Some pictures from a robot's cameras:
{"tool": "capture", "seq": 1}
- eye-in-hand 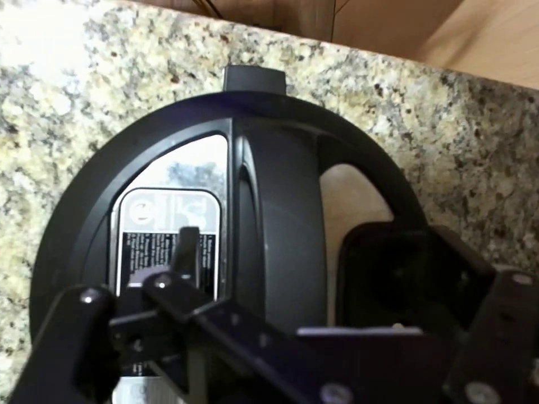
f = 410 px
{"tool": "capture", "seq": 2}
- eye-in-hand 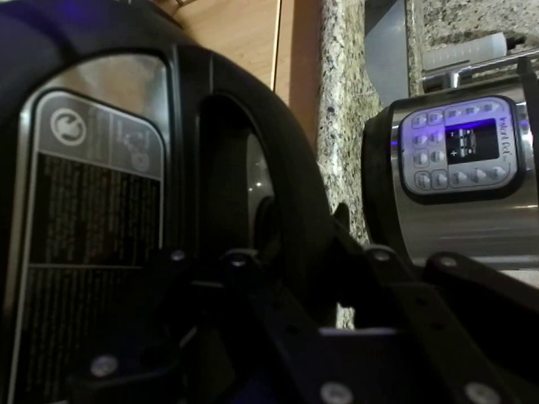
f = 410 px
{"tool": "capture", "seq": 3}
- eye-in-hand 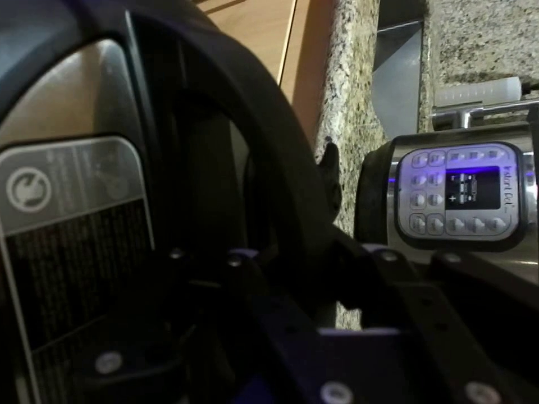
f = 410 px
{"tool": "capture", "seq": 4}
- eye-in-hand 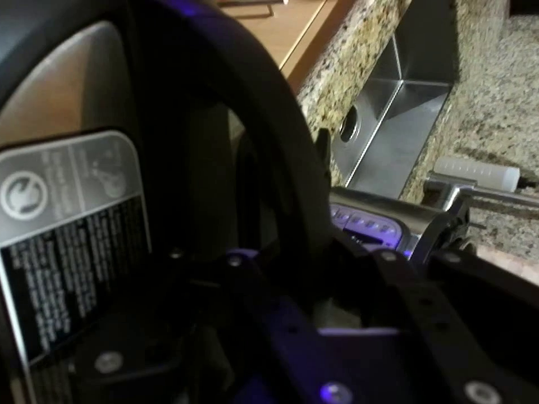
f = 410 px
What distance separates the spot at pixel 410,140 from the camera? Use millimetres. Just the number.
1041
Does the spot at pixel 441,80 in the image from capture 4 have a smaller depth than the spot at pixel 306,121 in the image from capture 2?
no
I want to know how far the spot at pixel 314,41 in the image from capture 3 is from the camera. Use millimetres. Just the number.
566
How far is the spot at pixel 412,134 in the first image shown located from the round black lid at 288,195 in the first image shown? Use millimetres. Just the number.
157
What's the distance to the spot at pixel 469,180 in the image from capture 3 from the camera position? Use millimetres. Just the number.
426
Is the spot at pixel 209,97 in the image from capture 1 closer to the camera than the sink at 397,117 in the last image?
yes
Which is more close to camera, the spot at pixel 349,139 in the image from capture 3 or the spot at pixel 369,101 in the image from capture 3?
spot at pixel 349,139 in the image from capture 3
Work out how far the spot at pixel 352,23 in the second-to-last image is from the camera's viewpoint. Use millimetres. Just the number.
528
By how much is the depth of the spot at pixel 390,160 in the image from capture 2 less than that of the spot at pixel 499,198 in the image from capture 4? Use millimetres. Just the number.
474
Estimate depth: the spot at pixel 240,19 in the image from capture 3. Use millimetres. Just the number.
685
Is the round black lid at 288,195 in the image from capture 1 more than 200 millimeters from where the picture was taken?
no
